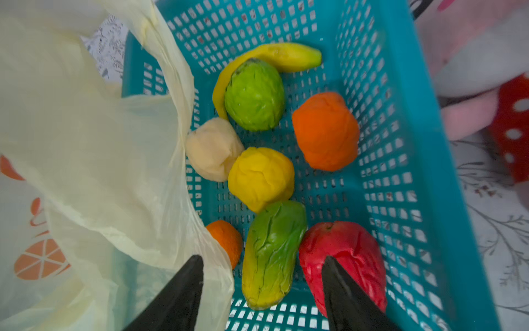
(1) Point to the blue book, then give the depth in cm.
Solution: I don't see any blue book in this image.
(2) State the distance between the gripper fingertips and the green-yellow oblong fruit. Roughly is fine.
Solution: approximately 6 centimeters
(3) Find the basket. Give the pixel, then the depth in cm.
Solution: column 401, row 143, 11 centimeters
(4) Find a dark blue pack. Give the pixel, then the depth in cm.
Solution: The camera can't see the dark blue pack from here.
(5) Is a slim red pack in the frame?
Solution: no
